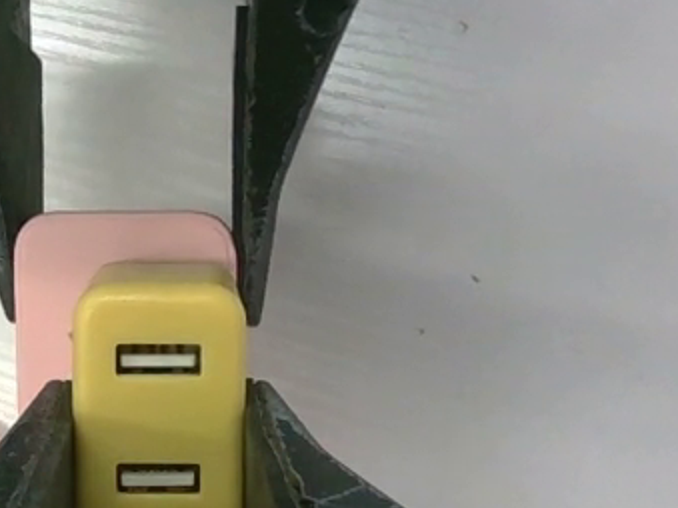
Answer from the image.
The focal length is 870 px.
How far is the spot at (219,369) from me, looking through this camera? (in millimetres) From where the picture was taken, the spot at (219,369) is about 125 mm away.
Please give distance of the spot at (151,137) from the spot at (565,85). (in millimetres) The distance of the spot at (151,137) from the spot at (565,85) is about 114 mm.
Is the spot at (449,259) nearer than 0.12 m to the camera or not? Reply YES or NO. NO
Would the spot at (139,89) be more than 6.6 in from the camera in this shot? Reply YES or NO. YES
